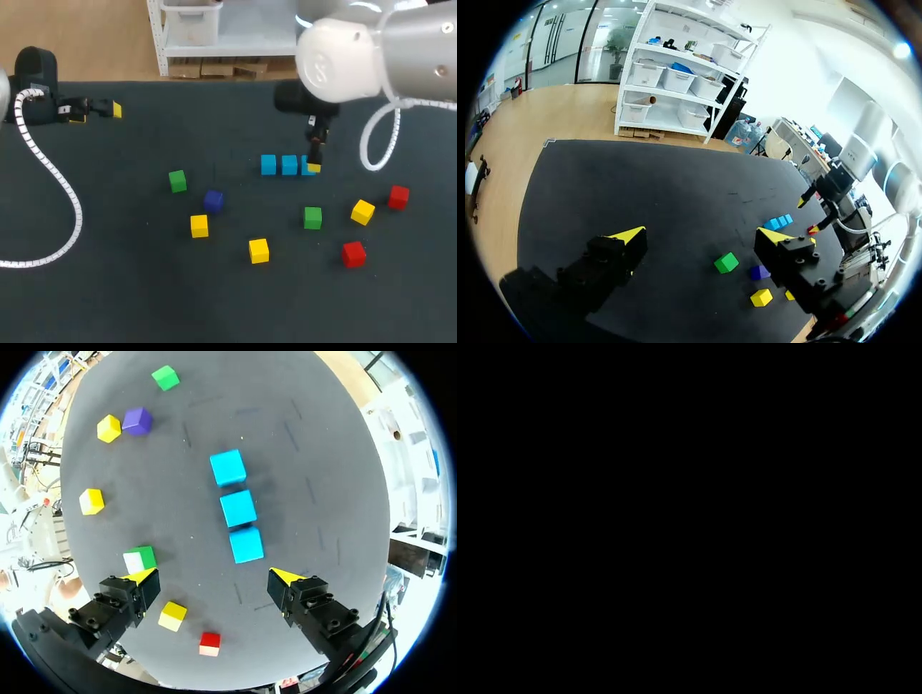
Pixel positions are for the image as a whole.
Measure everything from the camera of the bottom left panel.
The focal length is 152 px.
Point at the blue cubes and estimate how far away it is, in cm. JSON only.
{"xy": [237, 507], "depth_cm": 14.5}
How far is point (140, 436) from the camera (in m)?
0.17
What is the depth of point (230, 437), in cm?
16.7
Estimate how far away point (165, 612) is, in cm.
16.6
